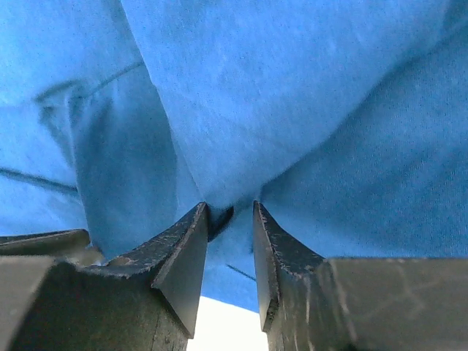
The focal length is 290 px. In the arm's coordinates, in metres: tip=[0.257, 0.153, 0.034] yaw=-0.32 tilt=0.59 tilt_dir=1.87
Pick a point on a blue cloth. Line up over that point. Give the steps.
Blue cloth: at (320, 110)
Going straight down, the gripper lands at: (229, 209)
Error right in the image: about 0.040 m
Error up in the image: about 0.053 m
Image right, in the arm's axes = (cos(yaw), sin(yaw)) = (cos(-0.32), sin(-0.32)) = (0.949, -0.315)
Image up, in the arm's axes = (-sin(yaw), cos(yaw)) = (0.315, 0.949)
Move = error right * image right + error up * image up = 0.040 * (0.949, -0.315) + 0.053 * (0.315, 0.949) = (0.055, 0.038) m
Target = tip + move = (0.257, 0.153) + (0.055, 0.038) = (0.312, 0.191) m
Length of the move = sqrt(0.055^2 + 0.038^2) = 0.067 m
Lined up to begin with (within 0.02 m)? 0.067 >= 0.02, so no
